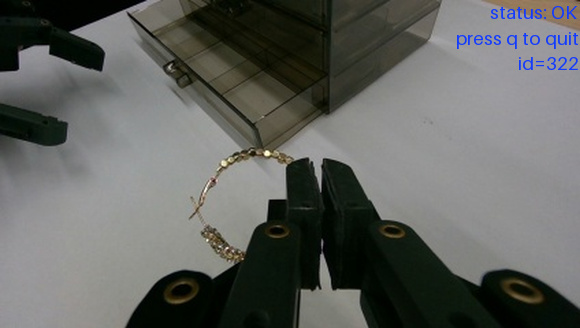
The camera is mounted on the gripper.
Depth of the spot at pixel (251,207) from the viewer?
Roughly 19 centimetres from the viewpoint.
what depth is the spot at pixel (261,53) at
26 centimetres or so.
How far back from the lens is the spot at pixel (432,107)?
About 23 centimetres from the camera.
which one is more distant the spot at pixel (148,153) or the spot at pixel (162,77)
The spot at pixel (162,77) lies farther out.
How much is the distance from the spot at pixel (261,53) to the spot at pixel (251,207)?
Around 14 centimetres, point to point.
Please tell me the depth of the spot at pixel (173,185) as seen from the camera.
It's 21 centimetres away.
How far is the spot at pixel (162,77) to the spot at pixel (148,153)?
Roughly 10 centimetres.
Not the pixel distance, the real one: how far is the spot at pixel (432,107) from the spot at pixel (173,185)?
Somewhere around 20 centimetres.
